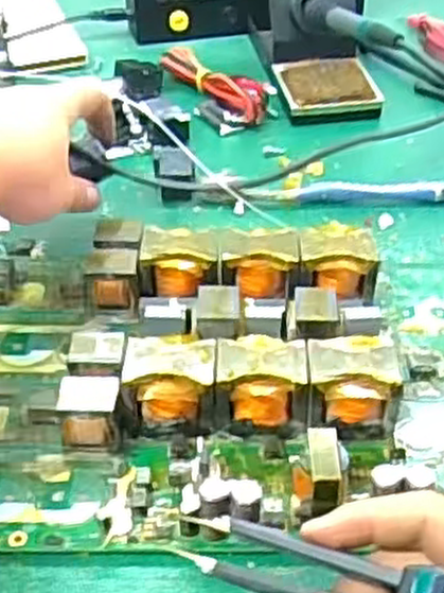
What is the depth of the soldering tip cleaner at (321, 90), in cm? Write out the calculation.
Edge pixels: (281, 97), (381, 90)
True span ≈ 7.5 cm
Apparent span = √((381 - 281)² + (97 - 90)²) = 100 px
Focal length ≈ 850 px
Distance from the camera = focal length · true span / apparent span = 850 · 7.5 / 100 = 63.8 cm
